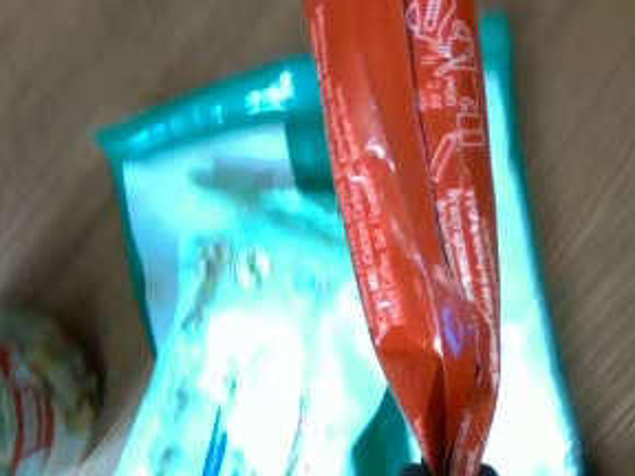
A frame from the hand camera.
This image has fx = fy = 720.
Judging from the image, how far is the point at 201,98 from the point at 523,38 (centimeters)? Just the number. 10.3
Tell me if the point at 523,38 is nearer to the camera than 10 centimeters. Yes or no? no
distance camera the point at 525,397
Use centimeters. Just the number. 20.4
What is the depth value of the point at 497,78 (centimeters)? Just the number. 21.1
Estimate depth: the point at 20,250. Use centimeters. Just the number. 28.2
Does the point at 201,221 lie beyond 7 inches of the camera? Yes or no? yes
